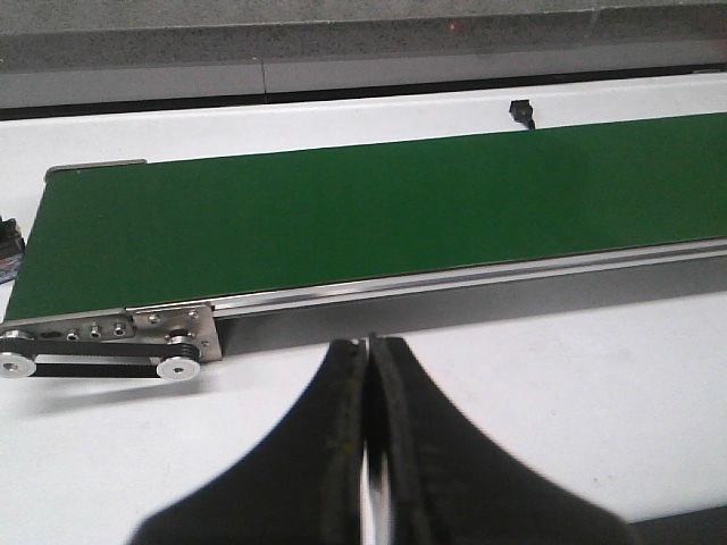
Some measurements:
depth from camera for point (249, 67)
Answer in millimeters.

609mm

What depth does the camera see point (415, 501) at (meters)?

0.065m

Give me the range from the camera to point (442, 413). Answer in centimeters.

8.6cm

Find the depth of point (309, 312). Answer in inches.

17.5in

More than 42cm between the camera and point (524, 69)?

yes

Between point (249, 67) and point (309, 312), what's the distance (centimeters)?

30.8cm

